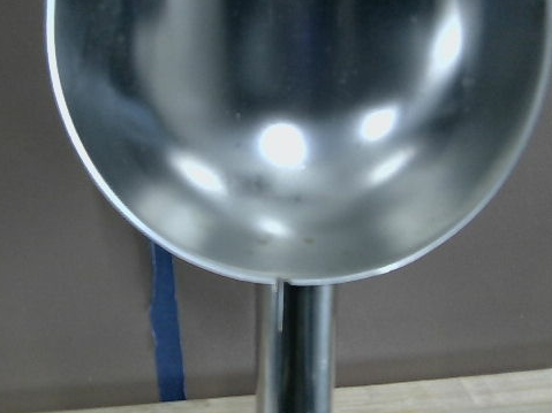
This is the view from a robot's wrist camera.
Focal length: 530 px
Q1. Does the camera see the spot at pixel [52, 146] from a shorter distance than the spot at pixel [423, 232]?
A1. No

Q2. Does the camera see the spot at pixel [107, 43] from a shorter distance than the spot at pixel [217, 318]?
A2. Yes

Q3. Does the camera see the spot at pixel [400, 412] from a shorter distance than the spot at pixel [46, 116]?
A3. No

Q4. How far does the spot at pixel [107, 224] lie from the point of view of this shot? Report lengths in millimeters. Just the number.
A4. 174

